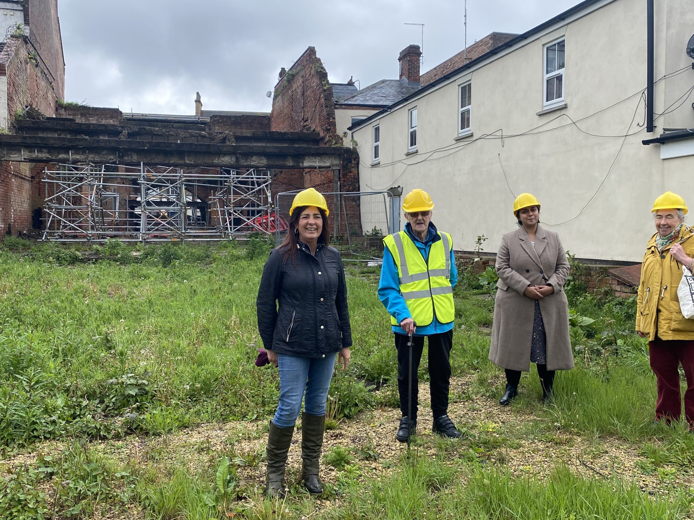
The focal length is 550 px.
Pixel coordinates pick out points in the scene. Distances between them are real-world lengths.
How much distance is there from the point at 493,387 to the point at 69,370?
4.44m

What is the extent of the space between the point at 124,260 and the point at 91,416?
12.5m

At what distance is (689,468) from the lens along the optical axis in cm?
390

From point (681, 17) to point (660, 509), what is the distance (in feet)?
29.1

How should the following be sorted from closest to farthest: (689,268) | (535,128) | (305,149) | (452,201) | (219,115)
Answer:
1. (689,268)
2. (535,128)
3. (452,201)
4. (305,149)
5. (219,115)

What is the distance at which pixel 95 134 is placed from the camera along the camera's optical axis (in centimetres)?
2298

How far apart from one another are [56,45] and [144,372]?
30240 millimetres

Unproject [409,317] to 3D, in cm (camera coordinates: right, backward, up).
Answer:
(49, -435, -45)

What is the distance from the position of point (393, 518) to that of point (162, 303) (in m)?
7.09

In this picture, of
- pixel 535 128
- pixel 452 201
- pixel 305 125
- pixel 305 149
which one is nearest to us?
pixel 535 128

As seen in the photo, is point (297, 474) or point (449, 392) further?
point (449, 392)

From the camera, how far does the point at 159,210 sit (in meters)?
23.9

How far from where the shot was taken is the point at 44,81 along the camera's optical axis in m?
25.2

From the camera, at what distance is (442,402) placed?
15.1 ft

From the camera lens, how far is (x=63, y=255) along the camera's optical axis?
52.1 feet

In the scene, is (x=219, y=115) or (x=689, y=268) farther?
(x=219, y=115)

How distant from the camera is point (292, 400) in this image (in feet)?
11.7

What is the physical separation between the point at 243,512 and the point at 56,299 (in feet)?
23.8

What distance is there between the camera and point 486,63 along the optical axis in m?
13.9

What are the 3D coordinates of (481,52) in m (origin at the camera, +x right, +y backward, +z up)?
(6.49, -26.96, 10.02)

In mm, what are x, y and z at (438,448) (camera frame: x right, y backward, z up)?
(709, -4295, -1465)

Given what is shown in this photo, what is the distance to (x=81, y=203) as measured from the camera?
24624 mm

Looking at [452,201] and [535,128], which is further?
[452,201]
